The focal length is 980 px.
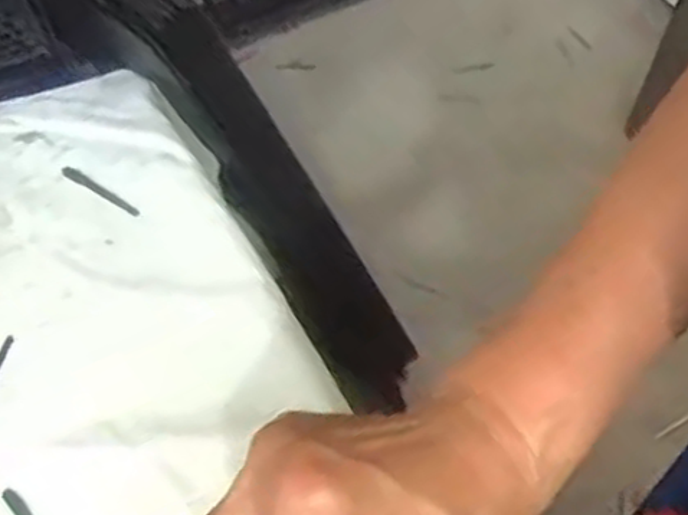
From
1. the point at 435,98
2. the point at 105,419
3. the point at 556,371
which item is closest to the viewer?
the point at 556,371

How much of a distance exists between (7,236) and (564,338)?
0.398 m

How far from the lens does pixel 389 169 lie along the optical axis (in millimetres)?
1415

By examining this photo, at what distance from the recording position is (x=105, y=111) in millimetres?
670

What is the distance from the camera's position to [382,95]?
1.548 m

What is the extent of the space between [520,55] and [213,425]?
1.194 meters

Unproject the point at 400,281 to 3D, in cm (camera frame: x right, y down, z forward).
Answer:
(7.1, 3.0, 122.3)

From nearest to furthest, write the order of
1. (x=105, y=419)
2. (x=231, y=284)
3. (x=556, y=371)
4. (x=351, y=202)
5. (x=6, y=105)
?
(x=556, y=371) < (x=105, y=419) < (x=231, y=284) < (x=6, y=105) < (x=351, y=202)

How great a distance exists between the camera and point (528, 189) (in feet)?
4.401

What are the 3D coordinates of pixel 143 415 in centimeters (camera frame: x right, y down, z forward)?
(-10.1, 8.0, 49.3)

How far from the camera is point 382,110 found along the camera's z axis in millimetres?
1524

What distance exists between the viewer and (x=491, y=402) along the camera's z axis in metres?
0.315

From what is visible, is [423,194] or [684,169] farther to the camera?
[423,194]

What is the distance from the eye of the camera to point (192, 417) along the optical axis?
491 mm

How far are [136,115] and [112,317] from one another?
0.575ft

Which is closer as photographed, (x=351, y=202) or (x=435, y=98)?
(x=351, y=202)

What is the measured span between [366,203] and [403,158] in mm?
117

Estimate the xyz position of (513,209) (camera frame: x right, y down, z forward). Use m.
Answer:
(0.228, -0.065, 1.315)

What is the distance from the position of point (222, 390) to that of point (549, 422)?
9.18 inches

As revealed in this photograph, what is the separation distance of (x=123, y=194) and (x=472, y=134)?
36.53 inches

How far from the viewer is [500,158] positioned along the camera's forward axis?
4.614 ft

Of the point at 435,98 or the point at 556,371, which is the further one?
the point at 435,98

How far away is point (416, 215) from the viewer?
1.339 meters
